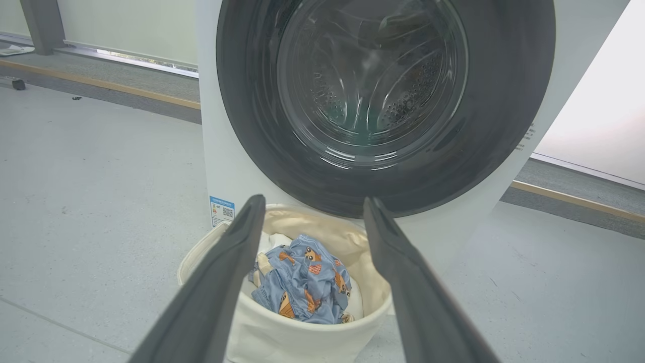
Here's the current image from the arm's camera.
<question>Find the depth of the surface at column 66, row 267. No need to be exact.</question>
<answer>The camera is 55cm from the surface at column 66, row 267.</answer>
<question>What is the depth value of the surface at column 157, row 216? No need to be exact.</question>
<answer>Roughly 73cm.</answer>
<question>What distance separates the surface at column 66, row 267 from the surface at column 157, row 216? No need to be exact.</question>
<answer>Straight line: 23cm.</answer>
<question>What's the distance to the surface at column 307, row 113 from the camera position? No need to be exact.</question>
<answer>About 49cm from the camera.</answer>
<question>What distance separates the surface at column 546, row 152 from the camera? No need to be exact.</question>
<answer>I'd say 134cm.</answer>
